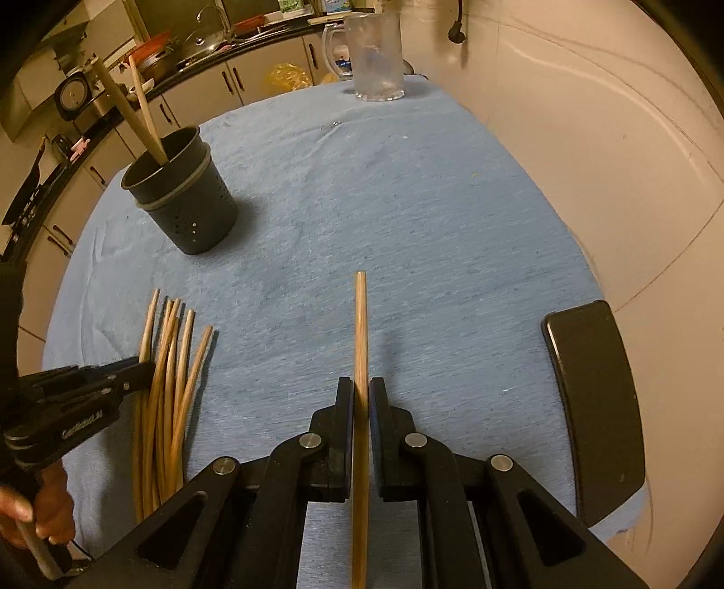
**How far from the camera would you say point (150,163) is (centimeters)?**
17.2 cm

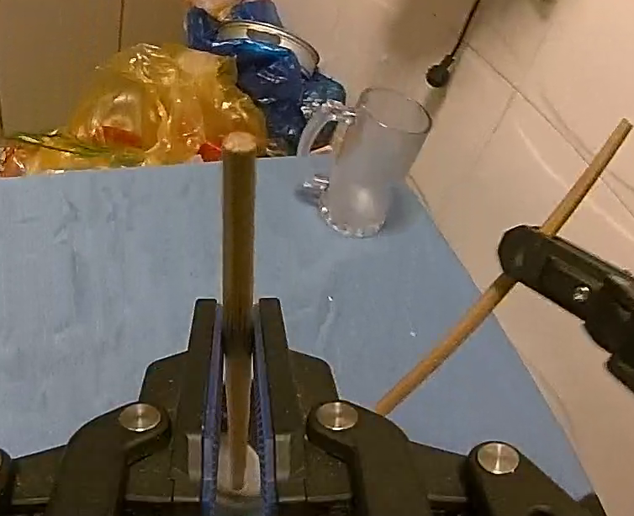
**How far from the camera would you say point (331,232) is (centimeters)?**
57.4 cm

